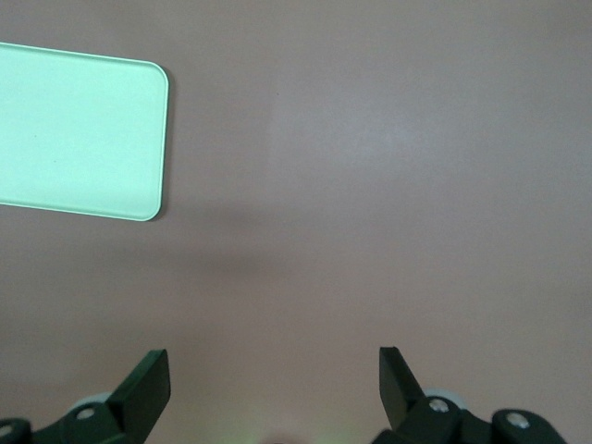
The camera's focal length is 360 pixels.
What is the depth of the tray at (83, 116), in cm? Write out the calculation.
True span ≈ 26.5 cm
Opposite edges: (69, 211), (88, 55)
Span in pixels = √((88 − 69)² + (211 − 55)²) = 157 px
Distance = focal length × true span / span in pixels = 360 × 26.5 / 157 = 60.8 cm
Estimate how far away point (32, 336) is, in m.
0.666
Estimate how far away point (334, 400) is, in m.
0.678
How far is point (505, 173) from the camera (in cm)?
60.7
